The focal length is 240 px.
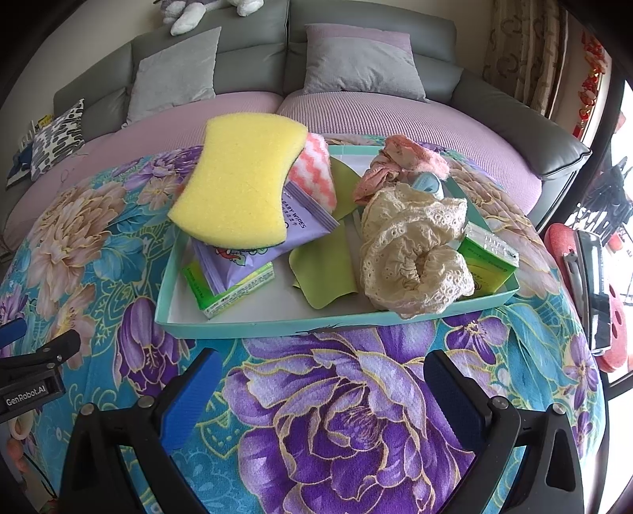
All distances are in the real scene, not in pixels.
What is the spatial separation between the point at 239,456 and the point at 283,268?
0.485 feet

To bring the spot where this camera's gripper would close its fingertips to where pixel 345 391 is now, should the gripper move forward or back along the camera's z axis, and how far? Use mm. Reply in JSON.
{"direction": "forward", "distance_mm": 19}

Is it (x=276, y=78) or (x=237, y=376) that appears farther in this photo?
(x=276, y=78)

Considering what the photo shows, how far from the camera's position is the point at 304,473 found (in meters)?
0.12

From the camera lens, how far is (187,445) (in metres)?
0.12

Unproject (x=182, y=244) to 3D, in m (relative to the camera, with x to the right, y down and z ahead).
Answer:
(-0.125, -0.031, 0.194)

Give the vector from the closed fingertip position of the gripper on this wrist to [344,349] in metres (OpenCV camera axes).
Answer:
(0.015, 0.013, 0.036)

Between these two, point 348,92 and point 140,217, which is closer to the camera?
point 140,217

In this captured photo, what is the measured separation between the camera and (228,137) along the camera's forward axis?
13.3 centimetres

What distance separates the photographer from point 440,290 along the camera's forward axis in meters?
0.12

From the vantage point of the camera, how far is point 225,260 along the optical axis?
0.512 feet

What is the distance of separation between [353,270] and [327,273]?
2.0 cm

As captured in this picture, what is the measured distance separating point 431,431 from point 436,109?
80.2 cm

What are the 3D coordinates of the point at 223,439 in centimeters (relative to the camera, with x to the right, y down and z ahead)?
(-6.3, 10.5, 12.4)

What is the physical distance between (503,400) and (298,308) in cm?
14.7

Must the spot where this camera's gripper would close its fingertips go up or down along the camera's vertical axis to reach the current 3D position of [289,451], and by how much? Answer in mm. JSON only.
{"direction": "down", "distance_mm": 72}

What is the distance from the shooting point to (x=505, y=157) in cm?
45.1

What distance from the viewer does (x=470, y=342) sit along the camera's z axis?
0.540 feet

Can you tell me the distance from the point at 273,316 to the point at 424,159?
0.17 m

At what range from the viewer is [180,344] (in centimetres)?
16.2

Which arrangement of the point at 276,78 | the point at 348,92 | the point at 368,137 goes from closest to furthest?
the point at 368,137, the point at 348,92, the point at 276,78

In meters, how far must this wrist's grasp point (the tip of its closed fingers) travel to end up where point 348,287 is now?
0.06

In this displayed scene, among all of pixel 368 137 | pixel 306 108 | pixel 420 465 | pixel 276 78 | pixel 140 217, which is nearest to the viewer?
pixel 420 465

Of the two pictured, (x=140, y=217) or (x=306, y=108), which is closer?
(x=140, y=217)

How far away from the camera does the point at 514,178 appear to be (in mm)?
458

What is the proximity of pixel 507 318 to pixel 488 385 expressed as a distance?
6.7 cm

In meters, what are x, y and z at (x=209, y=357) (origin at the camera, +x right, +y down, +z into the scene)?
(-0.049, 0.034, 0.095)
